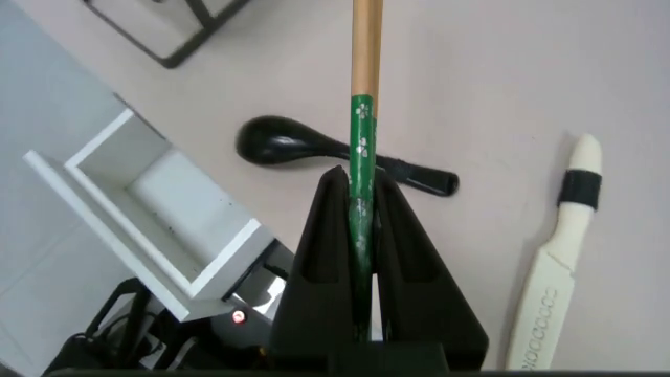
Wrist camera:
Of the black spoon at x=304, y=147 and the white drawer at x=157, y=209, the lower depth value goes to the black spoon.
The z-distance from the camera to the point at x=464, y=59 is 278 millimeters.
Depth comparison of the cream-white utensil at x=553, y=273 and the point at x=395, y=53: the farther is the point at x=395, y=53.
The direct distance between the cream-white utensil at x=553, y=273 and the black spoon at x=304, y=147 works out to 183 millimeters.
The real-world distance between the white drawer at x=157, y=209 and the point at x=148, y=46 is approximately 460 millimeters.
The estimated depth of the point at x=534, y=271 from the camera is 219 millimeters.
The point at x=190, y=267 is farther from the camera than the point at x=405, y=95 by 303 millimeters.
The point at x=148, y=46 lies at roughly 281 millimeters from the camera.
